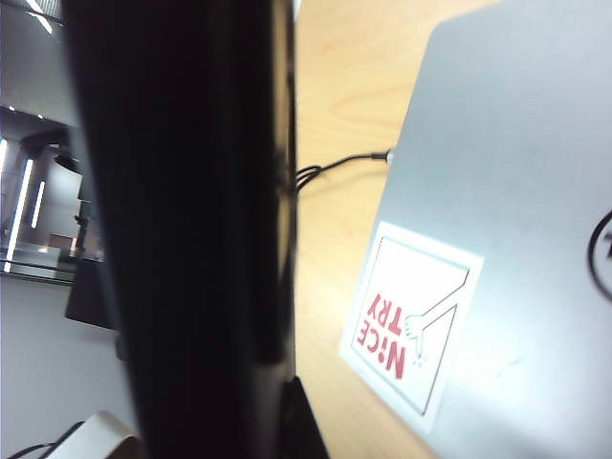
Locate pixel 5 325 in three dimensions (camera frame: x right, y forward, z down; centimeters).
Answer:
(-226.3, 321.9, 72.1)

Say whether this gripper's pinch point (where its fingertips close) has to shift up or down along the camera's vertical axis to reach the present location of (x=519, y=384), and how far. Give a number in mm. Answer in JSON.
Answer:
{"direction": "down", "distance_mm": 25}

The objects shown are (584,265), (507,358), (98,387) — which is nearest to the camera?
(584,265)

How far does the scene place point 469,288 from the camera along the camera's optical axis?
205mm

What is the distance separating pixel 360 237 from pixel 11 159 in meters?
5.400

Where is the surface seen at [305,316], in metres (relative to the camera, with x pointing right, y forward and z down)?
(-0.005, 0.399, 0.082)

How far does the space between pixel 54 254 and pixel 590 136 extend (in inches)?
213.27

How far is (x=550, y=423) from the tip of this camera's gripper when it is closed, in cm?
12.0

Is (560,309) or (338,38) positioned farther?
(338,38)

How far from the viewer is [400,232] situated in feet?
0.858

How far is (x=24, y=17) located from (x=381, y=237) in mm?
5239

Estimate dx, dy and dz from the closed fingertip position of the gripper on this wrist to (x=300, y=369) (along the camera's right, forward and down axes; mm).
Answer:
(-1, 290, 88)

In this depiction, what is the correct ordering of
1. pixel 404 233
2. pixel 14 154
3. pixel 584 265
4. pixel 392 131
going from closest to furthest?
pixel 584 265, pixel 404 233, pixel 392 131, pixel 14 154

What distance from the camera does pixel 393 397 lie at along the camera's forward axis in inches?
9.40

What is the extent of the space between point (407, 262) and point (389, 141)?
121 mm

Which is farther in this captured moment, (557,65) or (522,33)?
(522,33)

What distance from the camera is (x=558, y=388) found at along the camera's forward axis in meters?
0.159

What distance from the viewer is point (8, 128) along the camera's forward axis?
14.385 feet

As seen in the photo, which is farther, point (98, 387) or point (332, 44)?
point (98, 387)

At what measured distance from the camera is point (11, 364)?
281.6 cm

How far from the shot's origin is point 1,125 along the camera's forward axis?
4.361 m

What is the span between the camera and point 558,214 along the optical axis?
173 millimetres

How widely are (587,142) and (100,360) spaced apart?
132.27 inches

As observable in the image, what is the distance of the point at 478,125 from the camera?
222 mm

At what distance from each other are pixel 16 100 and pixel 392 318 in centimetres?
523.6

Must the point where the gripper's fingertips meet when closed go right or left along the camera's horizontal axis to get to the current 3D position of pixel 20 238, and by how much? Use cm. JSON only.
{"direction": "left", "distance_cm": 312.7}

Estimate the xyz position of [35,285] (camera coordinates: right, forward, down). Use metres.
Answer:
(-2.454, 3.891, 0.510)
